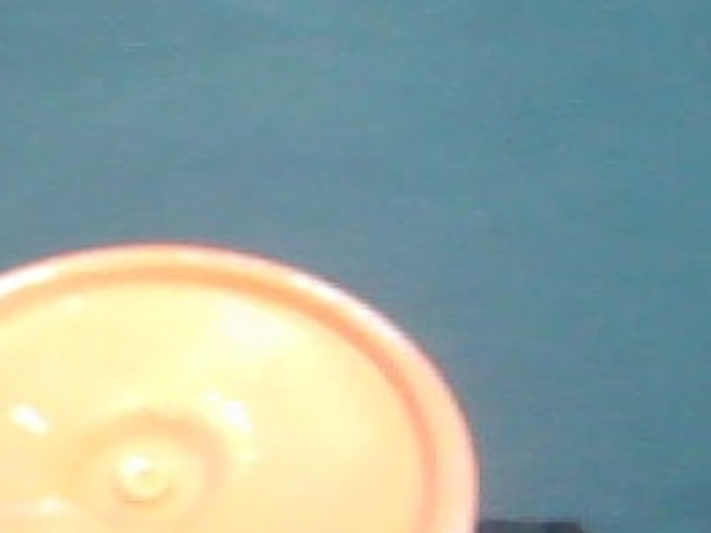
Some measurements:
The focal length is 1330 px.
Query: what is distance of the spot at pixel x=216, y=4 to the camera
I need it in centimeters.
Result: I'd say 69.1 cm.
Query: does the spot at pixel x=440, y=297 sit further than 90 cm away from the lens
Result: no
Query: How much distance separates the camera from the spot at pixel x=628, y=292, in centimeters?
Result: That's 59.3 cm.
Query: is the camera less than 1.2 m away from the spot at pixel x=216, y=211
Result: yes
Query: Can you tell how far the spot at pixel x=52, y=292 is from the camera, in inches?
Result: The camera is 4.2 in from the spot at pixel x=52, y=292.
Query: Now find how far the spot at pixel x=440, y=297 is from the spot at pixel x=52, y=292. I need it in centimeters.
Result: Around 47.3 cm.
